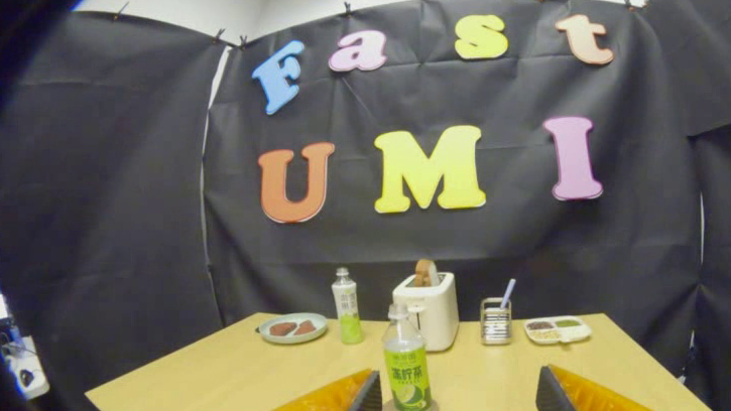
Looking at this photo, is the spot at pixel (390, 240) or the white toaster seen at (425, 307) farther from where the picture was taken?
The spot at pixel (390, 240) is the more distant one.
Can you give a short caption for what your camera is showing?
A tabletop with drinks, food and a small appliance stands beneath colourful letters on a dark backdrop.
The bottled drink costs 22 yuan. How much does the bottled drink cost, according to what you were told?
The bottled drink costs 22 yuan.
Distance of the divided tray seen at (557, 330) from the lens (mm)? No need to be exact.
Roughly 597 mm from the viewpoint.
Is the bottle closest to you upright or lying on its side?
The closest bottle is standing upright.
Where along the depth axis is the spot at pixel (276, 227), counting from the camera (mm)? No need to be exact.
Looks like 1130 mm.
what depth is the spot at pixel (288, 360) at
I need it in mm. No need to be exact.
Roughly 641 mm.
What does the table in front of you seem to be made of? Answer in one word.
Wood
